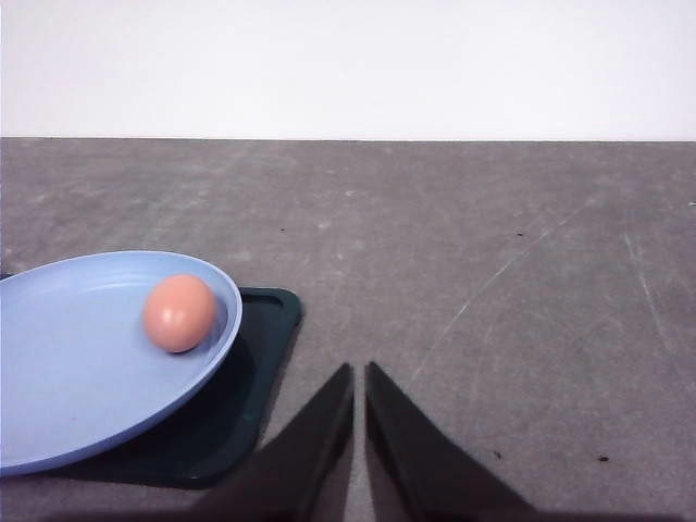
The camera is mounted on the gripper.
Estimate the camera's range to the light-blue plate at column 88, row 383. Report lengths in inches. 11.5
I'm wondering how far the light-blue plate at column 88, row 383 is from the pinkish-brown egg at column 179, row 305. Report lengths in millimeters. 70
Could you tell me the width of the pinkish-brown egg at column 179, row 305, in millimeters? 43
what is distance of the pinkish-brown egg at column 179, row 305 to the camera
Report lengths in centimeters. 29.6
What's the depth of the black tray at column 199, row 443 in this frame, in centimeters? 25.9
